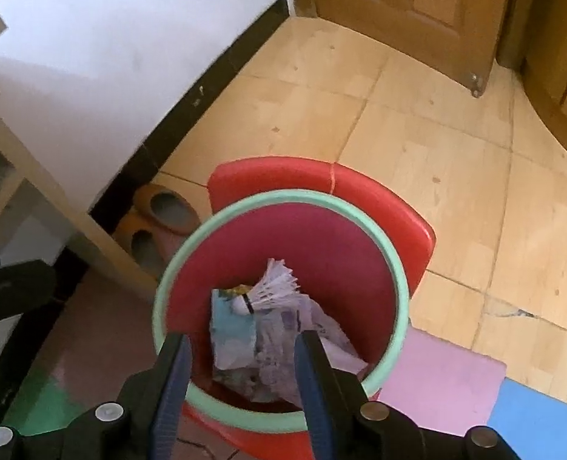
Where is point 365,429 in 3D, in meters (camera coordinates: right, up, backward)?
(0.019, -0.044, -0.073)

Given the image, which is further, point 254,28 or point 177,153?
point 254,28

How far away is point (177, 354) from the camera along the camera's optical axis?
10.0cm

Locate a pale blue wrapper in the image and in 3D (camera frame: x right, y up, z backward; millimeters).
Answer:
[230,324], at (-65, -116, -446)

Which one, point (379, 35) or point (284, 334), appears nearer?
point (284, 334)

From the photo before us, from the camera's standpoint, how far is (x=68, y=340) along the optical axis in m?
0.85

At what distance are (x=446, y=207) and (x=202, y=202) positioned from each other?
66.8 centimetres

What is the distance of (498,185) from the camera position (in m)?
0.95

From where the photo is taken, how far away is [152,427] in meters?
0.07

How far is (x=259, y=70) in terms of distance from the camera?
130.1cm

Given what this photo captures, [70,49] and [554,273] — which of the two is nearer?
[70,49]

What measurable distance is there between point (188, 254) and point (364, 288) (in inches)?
8.17

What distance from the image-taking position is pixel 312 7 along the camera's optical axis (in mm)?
1416

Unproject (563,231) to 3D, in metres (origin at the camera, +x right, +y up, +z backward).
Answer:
(0.809, 0.005, -0.851)

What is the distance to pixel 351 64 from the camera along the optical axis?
1259mm

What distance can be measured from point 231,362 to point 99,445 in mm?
378

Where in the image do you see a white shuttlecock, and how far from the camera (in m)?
(272, 291), 0.446 m

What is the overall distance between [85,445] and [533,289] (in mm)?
1008

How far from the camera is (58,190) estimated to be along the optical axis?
40.1 centimetres
